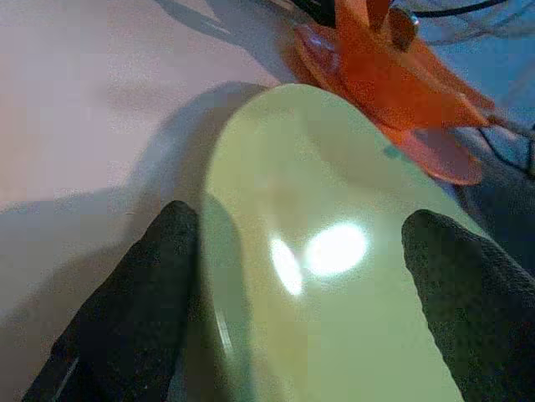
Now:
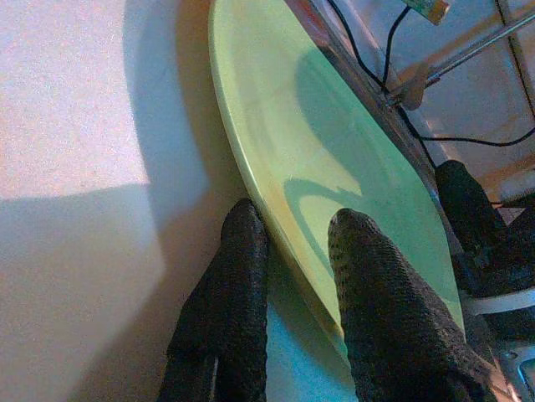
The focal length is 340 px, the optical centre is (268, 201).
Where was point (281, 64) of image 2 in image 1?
hidden
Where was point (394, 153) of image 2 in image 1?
out of view
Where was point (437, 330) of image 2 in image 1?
on the gripper
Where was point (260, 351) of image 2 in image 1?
on the gripper
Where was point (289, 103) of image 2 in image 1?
hidden
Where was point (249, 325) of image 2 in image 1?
on the gripper
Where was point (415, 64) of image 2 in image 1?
out of view
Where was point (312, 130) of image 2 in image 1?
hidden
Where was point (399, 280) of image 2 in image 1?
on the gripper
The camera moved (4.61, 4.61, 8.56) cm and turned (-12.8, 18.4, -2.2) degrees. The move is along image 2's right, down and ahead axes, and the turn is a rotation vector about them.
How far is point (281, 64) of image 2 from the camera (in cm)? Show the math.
Match in image 1: hidden, so can't triangulate
Depth ~ 19.0 cm
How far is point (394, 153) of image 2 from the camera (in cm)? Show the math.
Match in image 1: out of view, so can't triangulate
Depth ~ 27.8 cm
